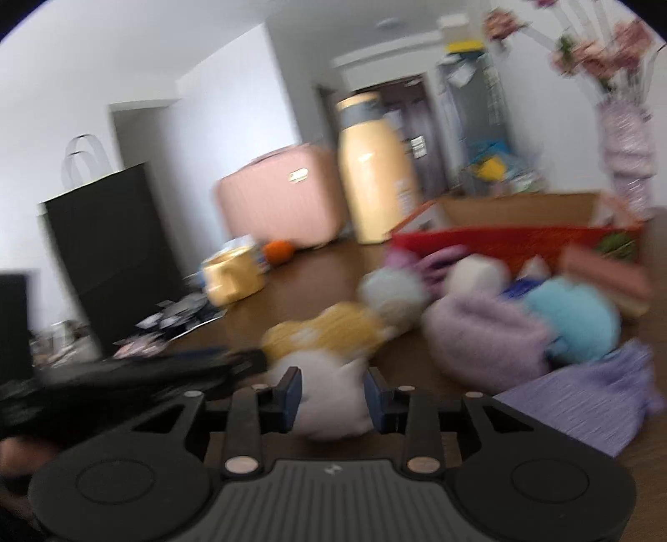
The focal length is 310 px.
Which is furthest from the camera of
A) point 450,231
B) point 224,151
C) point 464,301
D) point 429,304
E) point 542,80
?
point 224,151

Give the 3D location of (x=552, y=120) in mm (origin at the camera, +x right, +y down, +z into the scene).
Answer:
(1174, -971, 1142)

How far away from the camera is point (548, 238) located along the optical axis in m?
0.267

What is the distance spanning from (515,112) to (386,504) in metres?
2.807

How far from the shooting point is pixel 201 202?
10.903 feet

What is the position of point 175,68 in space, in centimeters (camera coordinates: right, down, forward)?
(-175.9, -257.3, 236.0)

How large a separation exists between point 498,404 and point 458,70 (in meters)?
3.221

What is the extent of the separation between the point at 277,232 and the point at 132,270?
1.116 ft

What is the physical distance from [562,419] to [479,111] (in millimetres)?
3125

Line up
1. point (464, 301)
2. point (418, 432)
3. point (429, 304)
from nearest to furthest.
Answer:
point (418, 432) → point (464, 301) → point (429, 304)

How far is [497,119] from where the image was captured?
2.266 metres

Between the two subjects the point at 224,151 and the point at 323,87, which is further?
the point at 323,87

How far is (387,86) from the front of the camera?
3.816m

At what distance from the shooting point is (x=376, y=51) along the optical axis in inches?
131.58

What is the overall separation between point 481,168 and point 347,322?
2.722 m

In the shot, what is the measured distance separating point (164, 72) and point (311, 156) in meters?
3.363

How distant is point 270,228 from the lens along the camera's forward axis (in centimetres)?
70.7

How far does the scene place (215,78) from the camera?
8.203ft

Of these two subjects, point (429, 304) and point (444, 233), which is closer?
point (429, 304)

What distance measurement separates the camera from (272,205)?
677 millimetres

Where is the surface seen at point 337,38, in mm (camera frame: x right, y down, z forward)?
(35, -3317, 2879)

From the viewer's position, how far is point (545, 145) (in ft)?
4.631

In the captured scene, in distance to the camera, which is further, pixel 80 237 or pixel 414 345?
pixel 80 237
